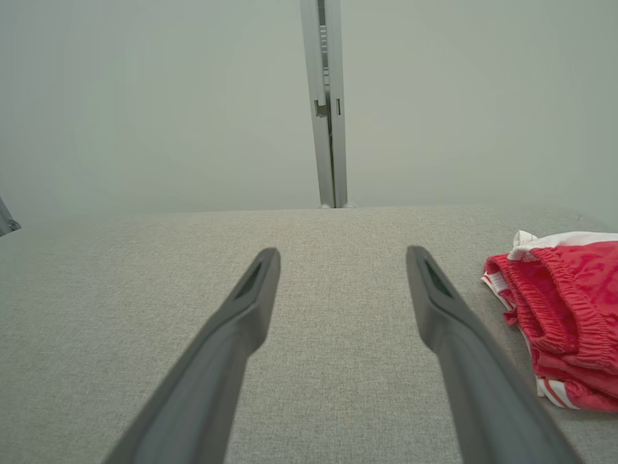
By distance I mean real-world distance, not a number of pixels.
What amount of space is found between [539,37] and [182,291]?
2.541 ft

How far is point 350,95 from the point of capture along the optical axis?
70.0 cm

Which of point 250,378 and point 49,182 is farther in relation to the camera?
point 49,182

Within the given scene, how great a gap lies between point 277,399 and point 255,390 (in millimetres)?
20

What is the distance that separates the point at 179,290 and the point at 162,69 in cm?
60.0

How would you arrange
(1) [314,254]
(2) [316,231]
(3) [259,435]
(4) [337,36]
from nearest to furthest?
(3) [259,435] → (1) [314,254] → (2) [316,231] → (4) [337,36]

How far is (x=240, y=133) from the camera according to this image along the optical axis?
78.4cm

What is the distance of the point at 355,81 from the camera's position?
0.683 meters

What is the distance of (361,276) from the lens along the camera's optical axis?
0.353 metres

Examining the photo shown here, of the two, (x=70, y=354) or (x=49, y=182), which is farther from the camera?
(x=49, y=182)

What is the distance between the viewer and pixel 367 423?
225 mm

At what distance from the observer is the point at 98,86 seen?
0.774 meters

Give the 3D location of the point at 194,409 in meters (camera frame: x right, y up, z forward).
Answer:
(-0.021, -0.033, 0.059)

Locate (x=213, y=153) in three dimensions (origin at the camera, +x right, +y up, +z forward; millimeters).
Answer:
(-240, 197, 820)

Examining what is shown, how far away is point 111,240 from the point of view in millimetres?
501

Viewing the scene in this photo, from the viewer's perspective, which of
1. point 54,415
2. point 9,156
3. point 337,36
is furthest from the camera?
point 9,156

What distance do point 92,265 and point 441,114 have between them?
0.703 metres

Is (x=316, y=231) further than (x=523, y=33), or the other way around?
(x=523, y=33)

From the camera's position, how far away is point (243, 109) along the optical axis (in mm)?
754

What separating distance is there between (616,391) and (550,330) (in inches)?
2.25

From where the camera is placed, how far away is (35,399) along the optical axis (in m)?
0.274

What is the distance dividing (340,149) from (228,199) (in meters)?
0.333

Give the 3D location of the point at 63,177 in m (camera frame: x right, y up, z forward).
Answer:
(-0.687, 0.152, 0.919)
